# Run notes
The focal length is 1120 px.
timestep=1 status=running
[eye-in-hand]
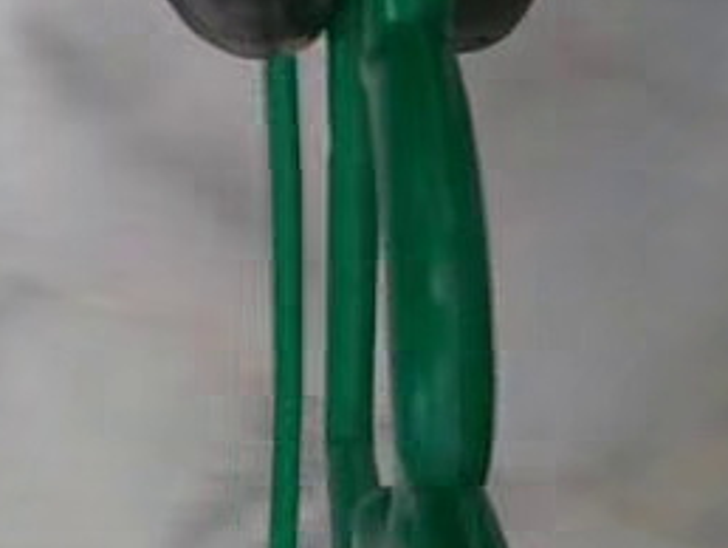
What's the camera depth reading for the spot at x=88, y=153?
approximately 0.585 m

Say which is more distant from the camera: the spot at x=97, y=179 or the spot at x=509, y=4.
the spot at x=97, y=179

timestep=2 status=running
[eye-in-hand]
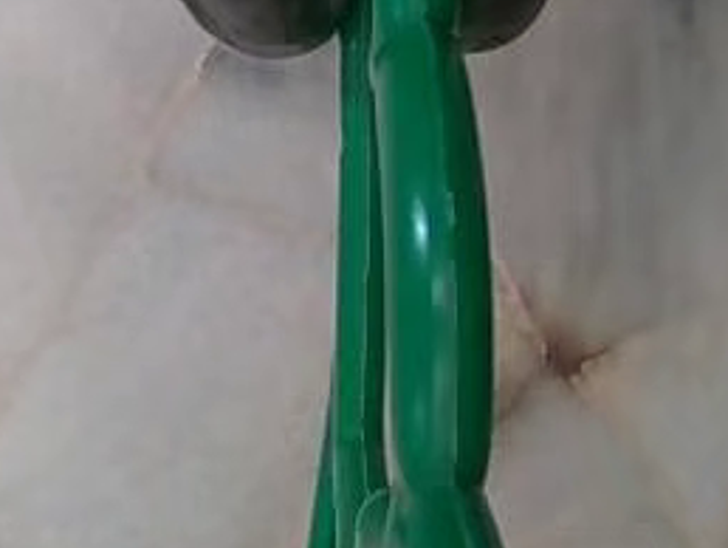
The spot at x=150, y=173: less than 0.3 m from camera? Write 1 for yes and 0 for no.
0

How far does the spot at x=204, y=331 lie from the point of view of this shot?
approximately 0.632 m

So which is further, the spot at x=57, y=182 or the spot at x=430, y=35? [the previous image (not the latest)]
the spot at x=57, y=182

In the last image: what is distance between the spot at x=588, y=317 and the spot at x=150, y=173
approximately 0.255 m

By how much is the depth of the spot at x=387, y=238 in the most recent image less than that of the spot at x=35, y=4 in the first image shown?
0.509 m

